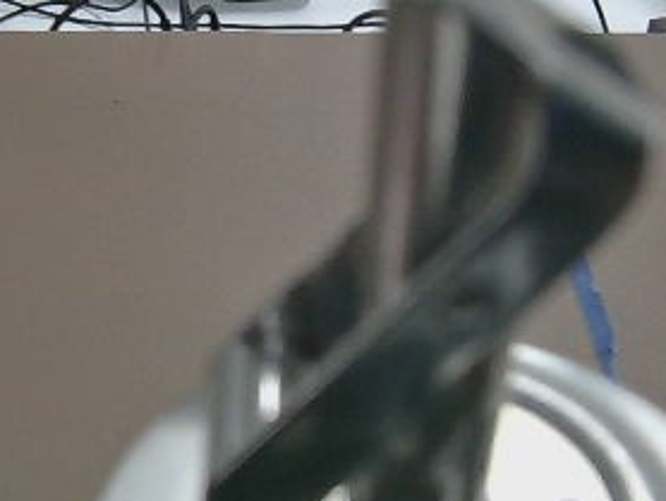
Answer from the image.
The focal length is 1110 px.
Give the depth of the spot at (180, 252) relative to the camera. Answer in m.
around 0.48 meters
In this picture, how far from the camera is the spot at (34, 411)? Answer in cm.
around 41 centimeters
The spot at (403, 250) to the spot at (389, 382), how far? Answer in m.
around 0.02 meters
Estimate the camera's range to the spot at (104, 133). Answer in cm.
around 55 centimeters
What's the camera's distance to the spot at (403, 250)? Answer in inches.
around 7 inches
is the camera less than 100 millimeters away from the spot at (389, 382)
no
